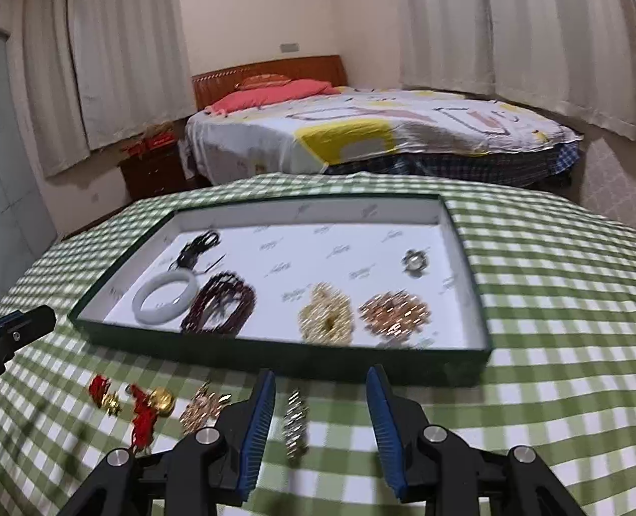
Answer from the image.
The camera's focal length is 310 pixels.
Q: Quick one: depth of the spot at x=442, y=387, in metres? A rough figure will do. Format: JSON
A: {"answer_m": 0.16}
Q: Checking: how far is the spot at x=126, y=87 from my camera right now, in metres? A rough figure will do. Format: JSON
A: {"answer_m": 1.75}
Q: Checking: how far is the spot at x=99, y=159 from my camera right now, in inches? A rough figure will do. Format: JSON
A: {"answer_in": 76}
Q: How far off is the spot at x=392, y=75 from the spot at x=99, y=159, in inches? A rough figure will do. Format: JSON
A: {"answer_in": 95}
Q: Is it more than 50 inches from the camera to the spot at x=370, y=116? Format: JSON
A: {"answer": false}
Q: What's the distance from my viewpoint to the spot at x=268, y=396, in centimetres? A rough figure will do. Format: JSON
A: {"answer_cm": 10}
